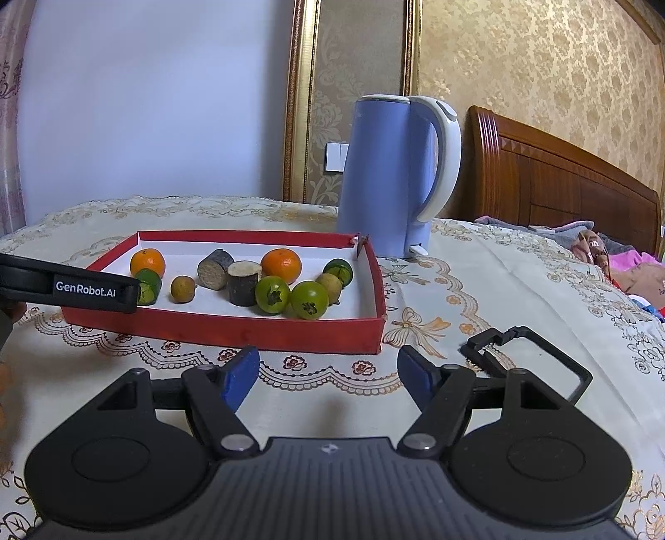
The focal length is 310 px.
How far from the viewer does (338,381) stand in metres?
0.22

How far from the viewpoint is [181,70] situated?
80.2cm

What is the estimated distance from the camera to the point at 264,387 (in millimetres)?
205

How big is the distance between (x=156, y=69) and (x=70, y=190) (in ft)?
1.93

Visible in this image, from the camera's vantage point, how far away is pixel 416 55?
2.606 feet

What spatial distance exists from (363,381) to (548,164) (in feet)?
4.12

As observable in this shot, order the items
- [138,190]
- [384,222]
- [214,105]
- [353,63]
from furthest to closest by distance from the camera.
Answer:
[138,190], [214,105], [353,63], [384,222]

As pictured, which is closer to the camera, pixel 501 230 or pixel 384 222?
pixel 384 222

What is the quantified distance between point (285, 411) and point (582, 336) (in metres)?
0.33

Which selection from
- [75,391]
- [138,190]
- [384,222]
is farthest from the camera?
[138,190]

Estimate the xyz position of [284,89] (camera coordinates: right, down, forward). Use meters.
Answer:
(-0.149, -0.621, 0.888)

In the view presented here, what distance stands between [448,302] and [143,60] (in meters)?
1.20

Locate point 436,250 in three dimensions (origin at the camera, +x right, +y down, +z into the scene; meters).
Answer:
(0.175, -0.043, 0.485)

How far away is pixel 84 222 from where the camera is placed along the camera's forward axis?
0.53 m

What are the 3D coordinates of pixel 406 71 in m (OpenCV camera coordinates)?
(0.248, -0.661, 0.819)

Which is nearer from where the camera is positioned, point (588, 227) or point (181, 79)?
point (181, 79)

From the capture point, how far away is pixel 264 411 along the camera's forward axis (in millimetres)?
186

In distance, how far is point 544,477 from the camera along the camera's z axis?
3.8cm

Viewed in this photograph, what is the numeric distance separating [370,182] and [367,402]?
11.95 inches

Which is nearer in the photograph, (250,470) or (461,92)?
(250,470)

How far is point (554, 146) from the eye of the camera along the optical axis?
96.1 centimetres

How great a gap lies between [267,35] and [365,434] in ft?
3.69

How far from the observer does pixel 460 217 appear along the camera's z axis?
42.14 inches
